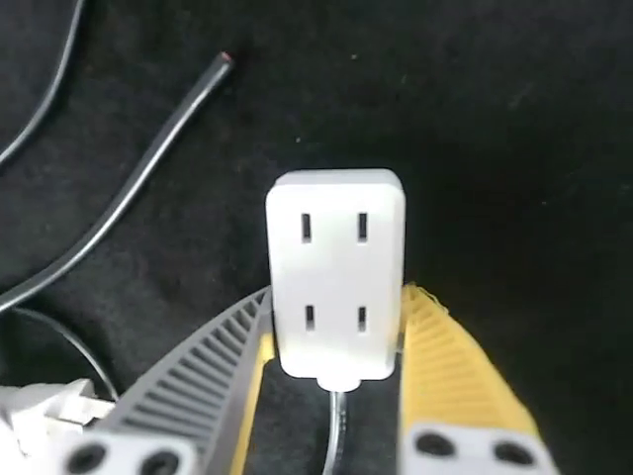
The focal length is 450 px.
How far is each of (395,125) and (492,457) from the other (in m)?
0.077

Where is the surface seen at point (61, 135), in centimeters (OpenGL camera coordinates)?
(-7.3, 2.9, -13.5)

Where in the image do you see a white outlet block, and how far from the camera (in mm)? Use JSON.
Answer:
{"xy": [337, 267], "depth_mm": 104}

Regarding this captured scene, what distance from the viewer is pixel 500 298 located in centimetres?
12.0

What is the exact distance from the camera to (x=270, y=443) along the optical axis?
147 millimetres

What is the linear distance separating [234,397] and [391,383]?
5.9 centimetres

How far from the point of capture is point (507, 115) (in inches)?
4.30

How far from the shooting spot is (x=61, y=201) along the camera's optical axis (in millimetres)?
141

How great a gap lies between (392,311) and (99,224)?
0.305 ft

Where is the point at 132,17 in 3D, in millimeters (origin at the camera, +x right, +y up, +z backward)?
(-47, 58, -122)

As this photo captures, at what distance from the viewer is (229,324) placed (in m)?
0.109

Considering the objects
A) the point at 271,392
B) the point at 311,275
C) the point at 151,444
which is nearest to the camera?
the point at 151,444

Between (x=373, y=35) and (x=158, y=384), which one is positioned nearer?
(x=158, y=384)

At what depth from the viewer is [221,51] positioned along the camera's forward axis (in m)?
0.119

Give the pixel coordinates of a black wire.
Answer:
(169, 129)

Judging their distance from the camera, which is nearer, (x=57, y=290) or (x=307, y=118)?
(x=307, y=118)

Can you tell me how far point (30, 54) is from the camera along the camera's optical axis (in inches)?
5.14

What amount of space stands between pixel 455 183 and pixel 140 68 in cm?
9.1

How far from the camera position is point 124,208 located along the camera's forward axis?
0.136 meters
